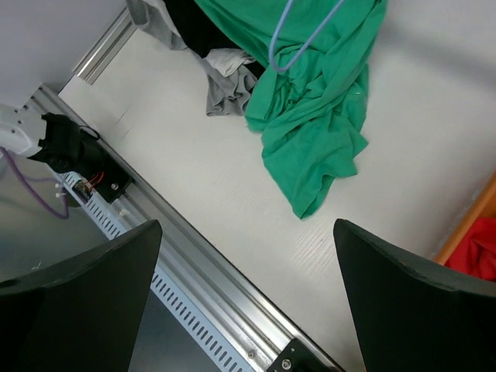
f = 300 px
Euclidean distance to the red garment at pixel (473, 259) from fingertips:
341 mm
gap fingertips the grey cloth at pixel (228, 97):
444 mm
